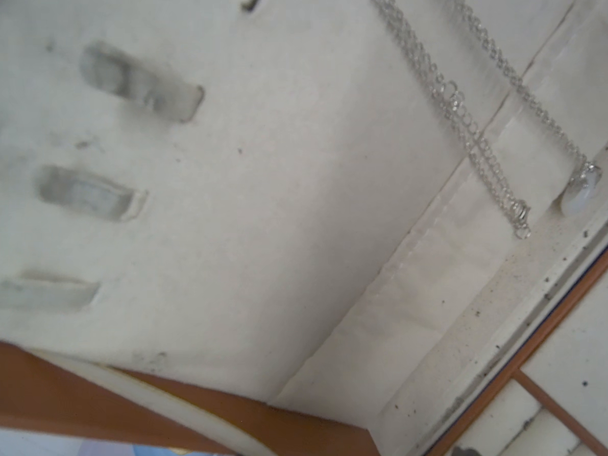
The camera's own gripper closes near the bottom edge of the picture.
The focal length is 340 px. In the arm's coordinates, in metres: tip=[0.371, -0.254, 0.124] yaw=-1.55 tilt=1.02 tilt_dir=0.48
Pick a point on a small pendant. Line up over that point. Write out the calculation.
Small pendant: at (585, 180)
Spot straight below the gripper: (414, 443)
Offset right in the image ≈ 0.073 m
Offset up in the image ≈ 0.078 m
Image right, in the arm's axes = (cos(yaw), sin(yaw)) = (cos(-1.55), sin(-1.55)) = (0.021, -1.000)
Image up, in the arm's axes = (-sin(yaw), cos(yaw)) = (1.000, 0.021)
Move = offset right × image right + offset up × image up = 0.073 × (0.021, -1.000) + 0.078 × (1.000, 0.021) = (0.080, -0.071) m
Target = tip + move = (0.371, -0.254) + (0.080, -0.071) = (0.451, -0.325) m
Distance to move = √(0.080² + (-0.071)²) = 0.107 m
Lined up already (within 0.02 m)? 0.107 ≥ 0.02, so no
